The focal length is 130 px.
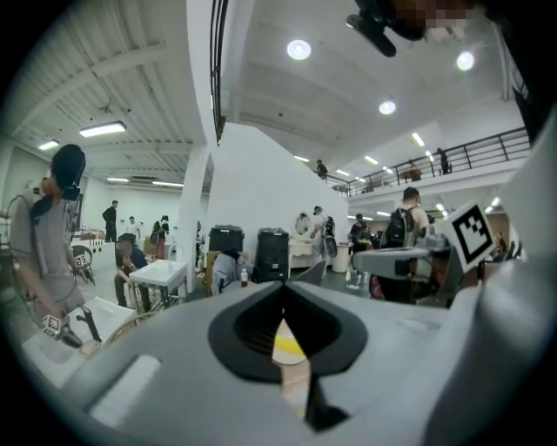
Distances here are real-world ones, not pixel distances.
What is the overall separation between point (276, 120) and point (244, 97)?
1829mm

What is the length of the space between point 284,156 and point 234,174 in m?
1.38

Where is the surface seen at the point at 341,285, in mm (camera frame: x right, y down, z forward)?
(1302, 1448, 2408)

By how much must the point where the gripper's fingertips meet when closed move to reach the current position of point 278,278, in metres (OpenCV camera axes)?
(-0.034, 1.067, 2.120)

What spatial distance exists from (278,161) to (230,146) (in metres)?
1.22

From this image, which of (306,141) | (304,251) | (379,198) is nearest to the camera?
(304,251)

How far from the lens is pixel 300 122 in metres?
5.39

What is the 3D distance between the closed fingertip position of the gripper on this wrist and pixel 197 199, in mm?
2074

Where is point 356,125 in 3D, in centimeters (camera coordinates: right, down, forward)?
(356.7, -421.0, 483.3)

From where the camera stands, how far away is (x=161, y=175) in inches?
126.25

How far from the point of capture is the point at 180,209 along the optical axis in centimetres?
162.2

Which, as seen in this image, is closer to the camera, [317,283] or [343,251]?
[317,283]

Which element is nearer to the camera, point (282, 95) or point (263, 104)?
point (282, 95)

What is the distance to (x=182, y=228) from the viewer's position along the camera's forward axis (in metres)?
1.61

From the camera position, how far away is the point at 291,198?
324.5 cm

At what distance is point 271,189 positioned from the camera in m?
3.05

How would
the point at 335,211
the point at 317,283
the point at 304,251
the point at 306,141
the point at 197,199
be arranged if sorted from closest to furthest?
the point at 317,283 < the point at 197,199 < the point at 304,251 < the point at 335,211 < the point at 306,141

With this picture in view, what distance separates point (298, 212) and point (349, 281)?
2.04 metres

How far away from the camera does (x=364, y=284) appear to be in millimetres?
2342

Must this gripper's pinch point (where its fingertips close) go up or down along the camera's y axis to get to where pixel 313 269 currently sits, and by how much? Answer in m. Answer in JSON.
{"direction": "down", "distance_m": 0.430}

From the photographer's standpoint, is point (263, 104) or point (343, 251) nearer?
point (343, 251)

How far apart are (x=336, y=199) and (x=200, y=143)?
3.69m

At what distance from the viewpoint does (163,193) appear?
386.6 cm

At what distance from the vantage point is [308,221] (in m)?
3.36

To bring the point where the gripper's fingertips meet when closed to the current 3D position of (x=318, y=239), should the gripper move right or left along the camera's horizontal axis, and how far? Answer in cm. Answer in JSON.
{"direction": "right", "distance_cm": 92.9}

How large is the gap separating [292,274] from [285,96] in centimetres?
622.0

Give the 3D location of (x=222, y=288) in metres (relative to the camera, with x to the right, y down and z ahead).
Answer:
(-0.584, 0.741, 1.175)
